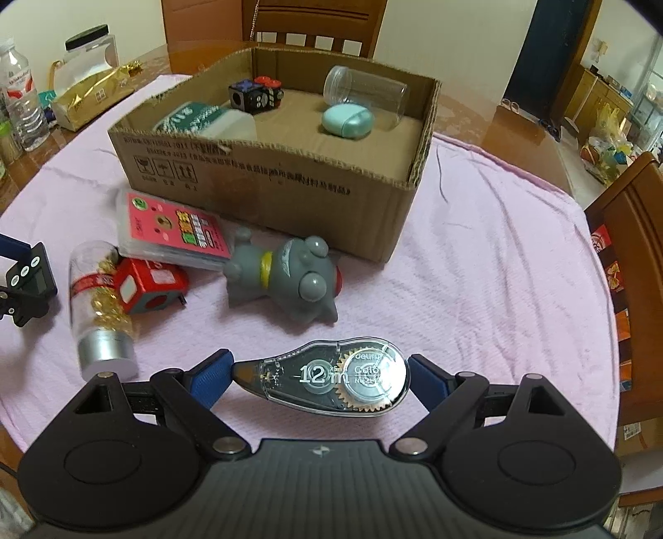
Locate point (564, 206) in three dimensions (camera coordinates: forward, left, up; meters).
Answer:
(0.292, -0.311, 0.100)

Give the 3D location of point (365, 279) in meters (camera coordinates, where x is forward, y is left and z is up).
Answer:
(0.221, -0.033, 0.004)

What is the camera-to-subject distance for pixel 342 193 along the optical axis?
0.178 m

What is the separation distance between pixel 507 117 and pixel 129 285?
1.999ft

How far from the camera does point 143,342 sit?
18.4 cm

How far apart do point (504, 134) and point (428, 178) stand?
241 millimetres

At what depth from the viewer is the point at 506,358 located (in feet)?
0.630

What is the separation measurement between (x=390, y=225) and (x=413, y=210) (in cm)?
9.0

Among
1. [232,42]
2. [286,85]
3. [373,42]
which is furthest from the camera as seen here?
[373,42]

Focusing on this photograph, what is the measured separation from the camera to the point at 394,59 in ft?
5.157

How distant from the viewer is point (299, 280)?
0.177 metres

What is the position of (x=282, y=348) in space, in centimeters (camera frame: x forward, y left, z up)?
(19.3, 2.4, -4.0)

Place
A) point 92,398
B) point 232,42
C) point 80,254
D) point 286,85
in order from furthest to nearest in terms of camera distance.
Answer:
point 232,42, point 286,85, point 80,254, point 92,398

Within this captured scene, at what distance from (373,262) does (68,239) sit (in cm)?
28.4

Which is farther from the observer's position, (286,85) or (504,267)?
(286,85)

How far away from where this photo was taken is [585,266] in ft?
0.802

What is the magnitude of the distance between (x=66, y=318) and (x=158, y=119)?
0.201 m

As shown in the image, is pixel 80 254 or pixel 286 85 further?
pixel 286 85

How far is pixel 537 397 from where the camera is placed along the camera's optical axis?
7.1 cm

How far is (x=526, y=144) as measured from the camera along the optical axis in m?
0.379

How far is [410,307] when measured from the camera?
212 mm

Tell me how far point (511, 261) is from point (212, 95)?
0.366 m

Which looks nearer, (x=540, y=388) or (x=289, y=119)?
(x=540, y=388)
